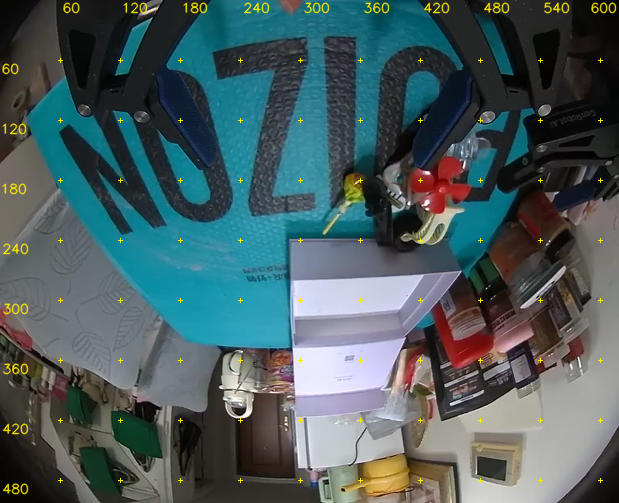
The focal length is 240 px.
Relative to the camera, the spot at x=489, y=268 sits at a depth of 339mm.
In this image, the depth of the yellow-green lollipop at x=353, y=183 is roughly 214mm.
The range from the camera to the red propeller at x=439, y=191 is 174mm.
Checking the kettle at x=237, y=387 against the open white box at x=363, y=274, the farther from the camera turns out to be the kettle.
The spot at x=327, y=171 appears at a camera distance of 223mm.
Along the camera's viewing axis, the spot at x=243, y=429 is 2770mm out.
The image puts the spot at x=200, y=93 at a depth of 154mm.
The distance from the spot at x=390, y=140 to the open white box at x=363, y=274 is 144mm.
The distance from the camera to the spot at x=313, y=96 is 169mm.
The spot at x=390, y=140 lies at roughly 201mm from the camera.
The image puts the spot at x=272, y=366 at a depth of 562mm.
